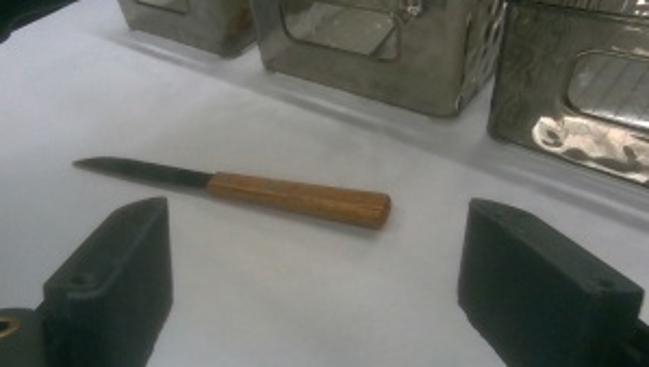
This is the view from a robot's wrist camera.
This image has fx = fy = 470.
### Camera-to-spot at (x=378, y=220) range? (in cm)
22.6 centimetres

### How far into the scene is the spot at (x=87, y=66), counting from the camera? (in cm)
39.0 centimetres

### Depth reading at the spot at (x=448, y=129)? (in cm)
28.0 centimetres

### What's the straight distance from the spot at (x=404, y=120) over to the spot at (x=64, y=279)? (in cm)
24.6 centimetres

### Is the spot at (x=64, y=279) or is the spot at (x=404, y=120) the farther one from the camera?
the spot at (x=404, y=120)

